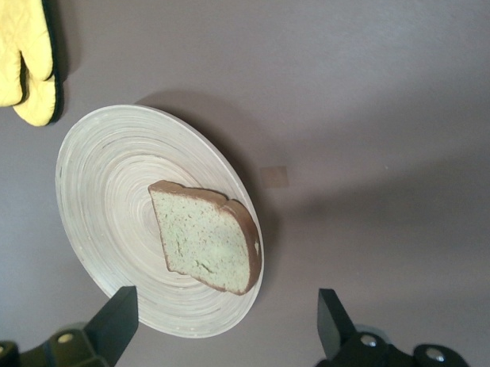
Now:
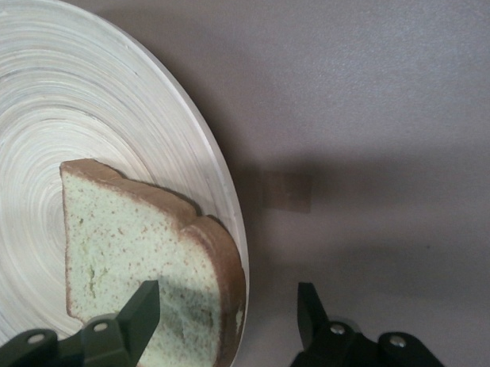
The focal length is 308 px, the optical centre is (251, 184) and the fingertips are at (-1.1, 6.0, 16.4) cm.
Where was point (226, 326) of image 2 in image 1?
[250, 251]
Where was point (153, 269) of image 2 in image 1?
[210, 231]
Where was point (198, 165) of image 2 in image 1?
[221, 174]
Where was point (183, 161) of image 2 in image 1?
[213, 173]
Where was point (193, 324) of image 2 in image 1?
[236, 254]
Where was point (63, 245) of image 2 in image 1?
[156, 232]
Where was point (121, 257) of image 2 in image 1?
[193, 230]
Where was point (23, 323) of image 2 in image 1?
[142, 283]
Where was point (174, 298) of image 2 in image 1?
[223, 243]
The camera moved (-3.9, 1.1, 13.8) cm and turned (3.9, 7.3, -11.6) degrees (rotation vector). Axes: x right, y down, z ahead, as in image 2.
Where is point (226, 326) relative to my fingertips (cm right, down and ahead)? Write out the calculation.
Same point in image 1: (250, 251)
Lens distortion: small
Corrected for the turn = (250, 251) rotated by (-3.9, -7.3, 11.6) degrees = (194, 268)
Disparity in y = 268 − 326 = -58 px
Pixels from centre = 268 − 184 = 84 px
Depth = (focal length × move down − pixels from centre × move ahead) ÷ disparity = (308 × 1.1 − 84 × 13.8) ÷ (-58) = (338.8 − 1159.2) ÷ (-58) = -820.4 ÷ (-58) = 14.1 cm
Right of the camera = (x − centre x) × depth ÷ focal length = (226 − 251) × 14.1 ÷ 308 = -1.1 cm
Down from the camera = (y − centre y) × depth ÷ focal length = (326 − 184) × 14.1 ÷ 308 = 6.5 cm
Offset = (right, down, depth) − fingertips = (-1.1, 6.5, 14.1) − (-1.1, 6.0, 16.4) = (0.0, 0.5, -2.3) cm
Would the fingertips close on that exact spot? yes
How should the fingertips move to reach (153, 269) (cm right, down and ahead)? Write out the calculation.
Same point in image 1: (210, 231)
Lens distortion: small
Corrected for the turn = (210, 231) rotated by (-3.9, -7.3, 11.6) degrees = (157, 241)
Disparity in y = 241 − 269 = -28 px
Pixels from centre = 241 − 184 = 57 px
Depth = (focal length × move down − pixels from centre × move ahead) ÷ disparity = (308 × 1.1 − 57 × 13.8) ÷ (-28) = (338.8 − 786.6) ÷ (-28) = -447.8 ÷ (-28) = 16.0 cm
Right of the camera = (x − centre x) × depth ÷ focal length = (153 − 251) × 16.0 ÷ 308 = -5.1 cm
Down from the camera = (y − centre y) × depth ÷ focal length = (269 − 184) × 16.0 ÷ 308 = 4.4 cm
Offset = (right, down, depth) − fingertips = (-5.1, 4.4, 16.0) − (-1.1, 6.0, 16.4) = (-4.0, -1.6, -0.4) cm
Would the fingertips close on that exact spot? maybe
